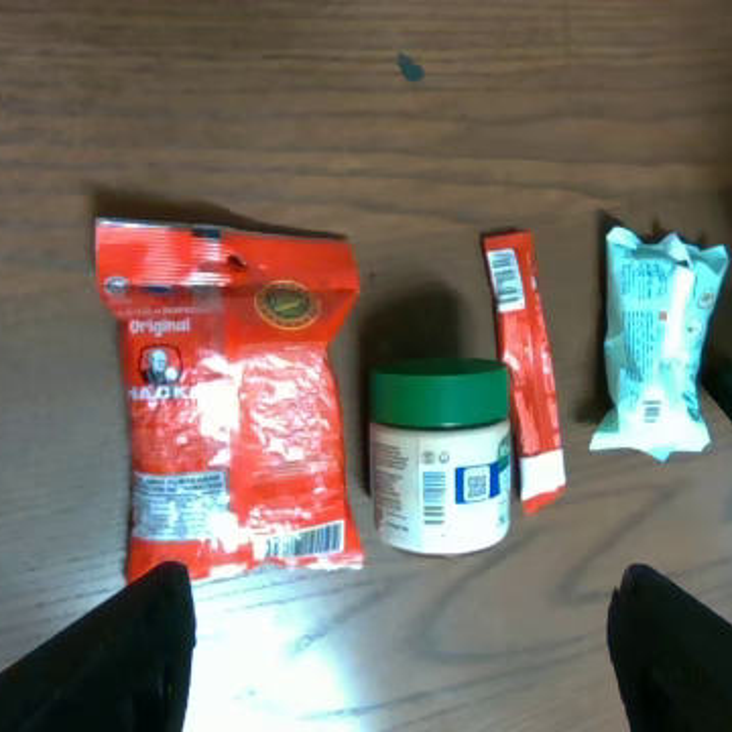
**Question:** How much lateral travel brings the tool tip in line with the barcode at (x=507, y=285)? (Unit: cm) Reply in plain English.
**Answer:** Laterally, the barcode at (x=507, y=285) lies away from the gripper tips by 5.9 centimetres right.

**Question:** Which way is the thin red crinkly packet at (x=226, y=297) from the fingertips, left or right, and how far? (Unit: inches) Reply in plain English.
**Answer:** To be in line with the thin red crinkly packet at (x=226, y=297), the fingertips should slide 2.9 inches left.

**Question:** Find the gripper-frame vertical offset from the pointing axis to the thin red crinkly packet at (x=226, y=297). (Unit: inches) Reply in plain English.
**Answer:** The up/down move of the end effector in its own frame that lines it up with the thin red crinkly packet at (x=226, y=297) is 1.0 inches down.

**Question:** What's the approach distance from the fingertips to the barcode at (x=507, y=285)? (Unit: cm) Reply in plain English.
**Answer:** Looking down the gripper's axis, the fingertips are behind the barcode at (x=507, y=285) by 26.9 centimetres.

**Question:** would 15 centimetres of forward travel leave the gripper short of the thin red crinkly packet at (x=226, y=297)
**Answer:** yes

